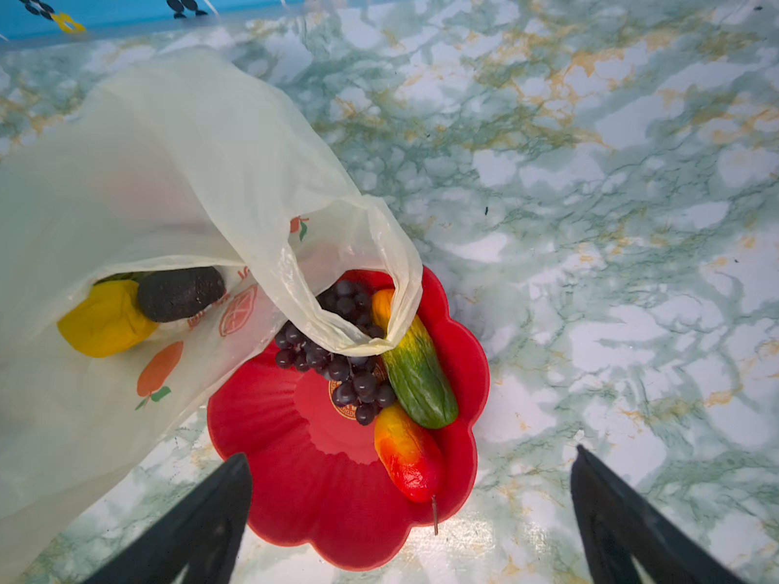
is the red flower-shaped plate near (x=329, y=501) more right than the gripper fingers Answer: Nope
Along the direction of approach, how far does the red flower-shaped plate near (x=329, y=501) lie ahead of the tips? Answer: 12.0 cm
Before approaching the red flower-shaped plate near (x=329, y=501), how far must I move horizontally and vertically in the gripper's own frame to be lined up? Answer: 7.0 cm left, 21.1 cm down
